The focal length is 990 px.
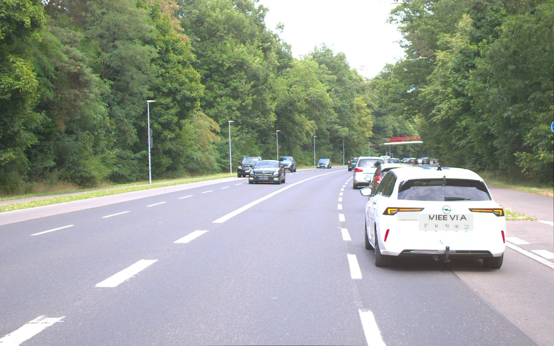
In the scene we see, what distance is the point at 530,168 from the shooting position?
52.9m

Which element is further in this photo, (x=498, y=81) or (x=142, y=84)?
(x=142, y=84)

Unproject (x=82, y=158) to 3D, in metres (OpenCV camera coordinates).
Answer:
(-10.63, -0.62, 54.45)

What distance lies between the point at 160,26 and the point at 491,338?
192ft

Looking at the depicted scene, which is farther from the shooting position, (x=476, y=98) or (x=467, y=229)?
(x=476, y=98)

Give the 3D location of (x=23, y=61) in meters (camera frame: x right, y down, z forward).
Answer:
(-9.48, -4.06, 37.27)

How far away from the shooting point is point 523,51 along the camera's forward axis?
158 feet

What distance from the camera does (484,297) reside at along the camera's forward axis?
36.6 ft

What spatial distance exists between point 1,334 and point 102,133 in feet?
172

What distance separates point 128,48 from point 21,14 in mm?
28131

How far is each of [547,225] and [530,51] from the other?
27104 mm

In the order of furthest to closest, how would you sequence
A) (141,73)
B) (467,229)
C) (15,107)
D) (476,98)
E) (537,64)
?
(141,73) → (476,98) → (537,64) → (15,107) → (467,229)

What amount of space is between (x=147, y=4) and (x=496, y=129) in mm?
28339

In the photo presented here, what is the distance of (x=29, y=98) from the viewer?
38.7 m

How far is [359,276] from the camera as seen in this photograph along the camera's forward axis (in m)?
13.0

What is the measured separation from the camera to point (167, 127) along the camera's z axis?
71.6 m

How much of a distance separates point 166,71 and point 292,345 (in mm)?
64520

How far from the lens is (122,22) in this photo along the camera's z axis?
6475 centimetres

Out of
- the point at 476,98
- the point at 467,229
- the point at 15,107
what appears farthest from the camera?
the point at 476,98

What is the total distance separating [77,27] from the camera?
53.5 metres

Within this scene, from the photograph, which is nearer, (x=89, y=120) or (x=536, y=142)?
(x=536, y=142)

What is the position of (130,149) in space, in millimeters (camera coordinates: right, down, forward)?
(-9669, -1315, 66097)

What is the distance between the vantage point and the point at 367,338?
8.43 m
